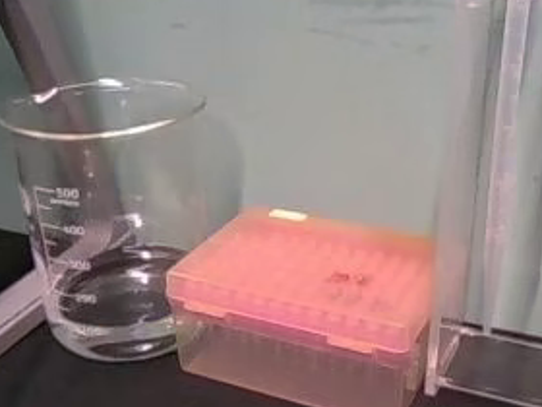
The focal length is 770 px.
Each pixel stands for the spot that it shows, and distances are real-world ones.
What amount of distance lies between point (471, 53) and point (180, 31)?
0.160 meters

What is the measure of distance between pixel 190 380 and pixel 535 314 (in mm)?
173

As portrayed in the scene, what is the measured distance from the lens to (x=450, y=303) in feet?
1.154

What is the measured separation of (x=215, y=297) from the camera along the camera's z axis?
1.111 ft

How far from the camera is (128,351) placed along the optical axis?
370 millimetres

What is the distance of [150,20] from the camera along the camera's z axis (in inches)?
16.24

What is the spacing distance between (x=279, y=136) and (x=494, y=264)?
0.421ft

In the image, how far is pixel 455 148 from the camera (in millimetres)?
323

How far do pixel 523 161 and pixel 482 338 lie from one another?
0.092 meters

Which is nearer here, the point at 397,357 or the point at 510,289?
the point at 397,357

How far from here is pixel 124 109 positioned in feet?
1.305

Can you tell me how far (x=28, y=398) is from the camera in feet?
1.151

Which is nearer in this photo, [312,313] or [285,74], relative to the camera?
[312,313]

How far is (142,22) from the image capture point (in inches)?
16.36

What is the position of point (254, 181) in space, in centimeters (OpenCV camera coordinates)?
(-0.8, -1.2, 42.2)

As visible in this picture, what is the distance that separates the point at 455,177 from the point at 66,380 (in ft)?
0.669

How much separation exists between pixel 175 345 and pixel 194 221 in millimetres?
62

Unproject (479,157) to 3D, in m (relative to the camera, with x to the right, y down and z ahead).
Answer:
(0.096, -0.021, 0.348)

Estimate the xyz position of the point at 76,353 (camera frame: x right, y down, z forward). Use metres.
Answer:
(-0.097, 0.075, 0.382)

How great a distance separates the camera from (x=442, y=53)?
35.0 centimetres

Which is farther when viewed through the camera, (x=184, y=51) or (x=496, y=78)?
(x=184, y=51)
